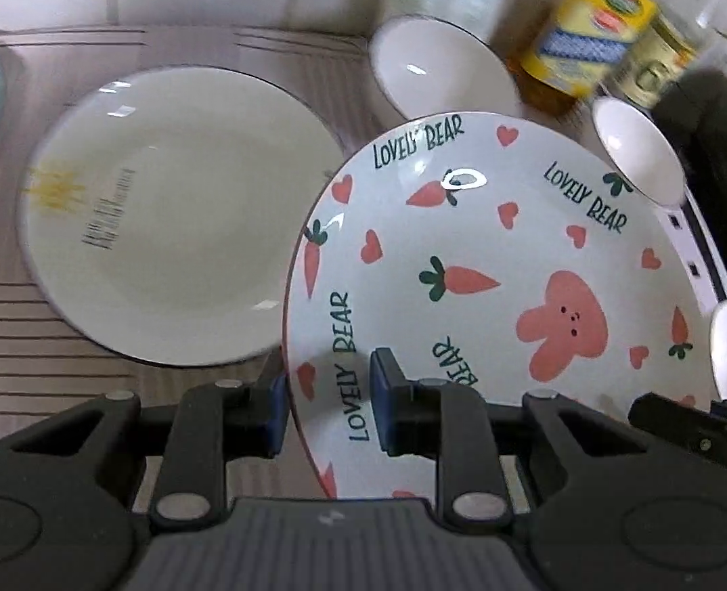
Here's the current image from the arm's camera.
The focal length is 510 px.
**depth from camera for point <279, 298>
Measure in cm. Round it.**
about 28 cm

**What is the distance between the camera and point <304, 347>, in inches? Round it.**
about 6 in

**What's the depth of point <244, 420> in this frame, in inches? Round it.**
about 4 in

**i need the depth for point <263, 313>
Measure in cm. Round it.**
about 28 cm

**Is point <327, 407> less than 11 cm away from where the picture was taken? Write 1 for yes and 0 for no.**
0

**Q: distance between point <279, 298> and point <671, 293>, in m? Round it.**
about 0.21 m

